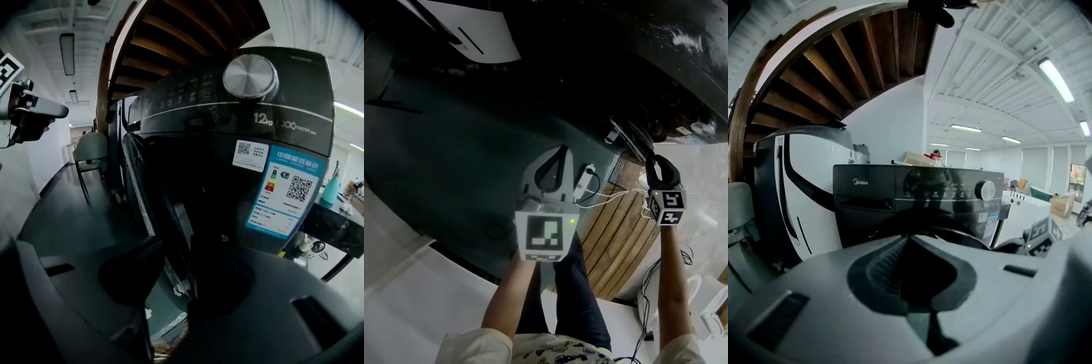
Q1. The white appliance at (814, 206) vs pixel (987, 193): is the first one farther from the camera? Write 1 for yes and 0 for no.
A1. 1

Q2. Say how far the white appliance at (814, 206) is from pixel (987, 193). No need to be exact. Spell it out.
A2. seventy-two centimetres

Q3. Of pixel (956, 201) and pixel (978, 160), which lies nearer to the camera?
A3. pixel (956, 201)

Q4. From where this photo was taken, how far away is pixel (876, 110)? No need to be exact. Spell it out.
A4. one hundred forty-eight centimetres

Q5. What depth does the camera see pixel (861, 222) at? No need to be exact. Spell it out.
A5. thirty centimetres

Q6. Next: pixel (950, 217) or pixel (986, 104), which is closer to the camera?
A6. pixel (950, 217)

